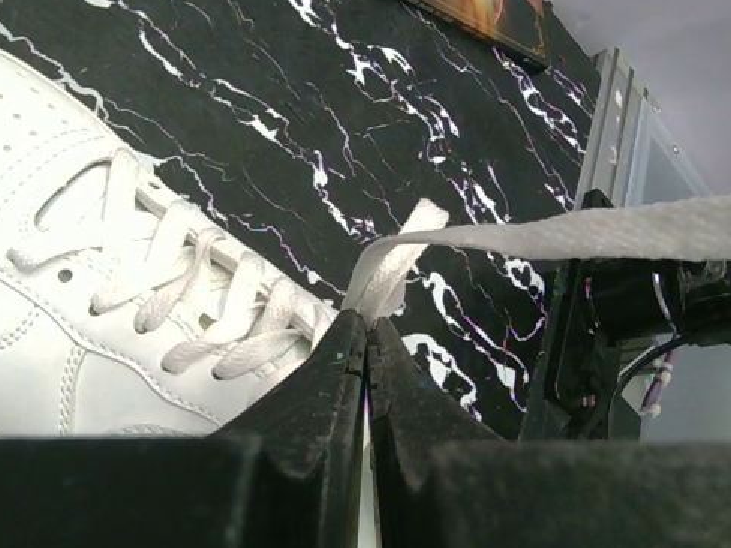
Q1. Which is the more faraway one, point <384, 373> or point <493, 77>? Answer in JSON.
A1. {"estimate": "point <493, 77>"}

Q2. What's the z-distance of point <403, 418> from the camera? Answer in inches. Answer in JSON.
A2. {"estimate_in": 3.4}

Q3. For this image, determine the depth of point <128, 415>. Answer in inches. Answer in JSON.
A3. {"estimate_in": 7.3}

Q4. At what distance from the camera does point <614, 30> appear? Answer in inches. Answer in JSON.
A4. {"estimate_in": 24.3}

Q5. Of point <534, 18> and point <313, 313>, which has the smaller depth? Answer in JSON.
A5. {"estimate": "point <313, 313>"}

